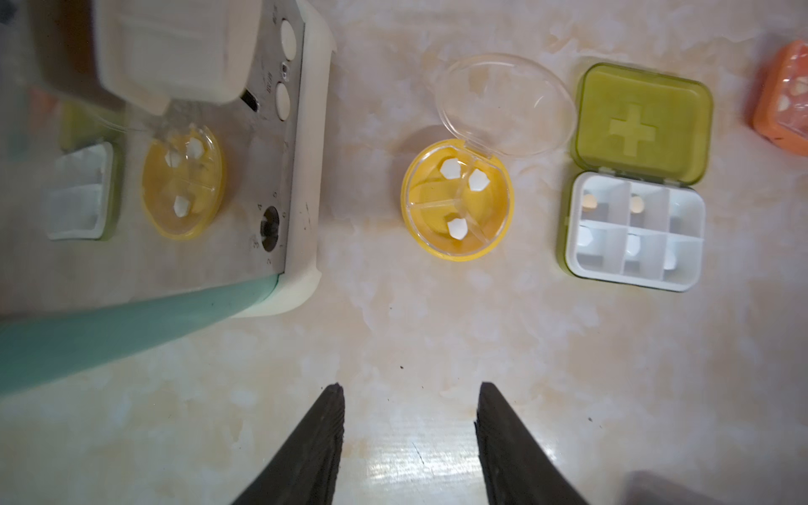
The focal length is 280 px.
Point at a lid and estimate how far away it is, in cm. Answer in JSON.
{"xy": [646, 112], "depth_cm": 20.3}
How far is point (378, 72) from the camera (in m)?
0.194
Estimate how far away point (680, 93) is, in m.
0.205
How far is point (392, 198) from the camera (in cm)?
19.3
